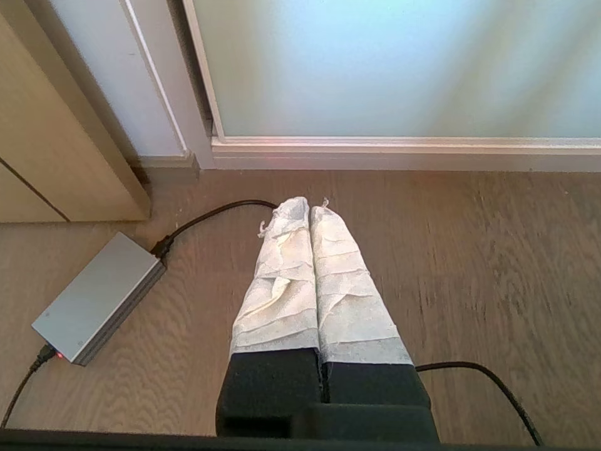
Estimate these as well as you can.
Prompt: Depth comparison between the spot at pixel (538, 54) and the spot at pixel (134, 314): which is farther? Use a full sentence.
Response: Comparing the spot at pixel (134, 314) and the spot at pixel (538, 54), the more distant object is the spot at pixel (134, 314).

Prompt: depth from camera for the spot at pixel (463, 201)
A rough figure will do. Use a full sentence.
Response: In this image, the depth of the spot at pixel (463, 201) is roughly 84 cm.

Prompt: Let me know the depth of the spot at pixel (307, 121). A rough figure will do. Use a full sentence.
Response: The image puts the spot at pixel (307, 121) at a depth of 76 cm.

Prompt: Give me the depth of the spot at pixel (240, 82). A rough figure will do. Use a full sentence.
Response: The spot at pixel (240, 82) has a depth from the camera of 66 cm.

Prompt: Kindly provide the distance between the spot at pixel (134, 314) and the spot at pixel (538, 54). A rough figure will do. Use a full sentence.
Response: The spot at pixel (134, 314) and the spot at pixel (538, 54) are 77 cm apart.

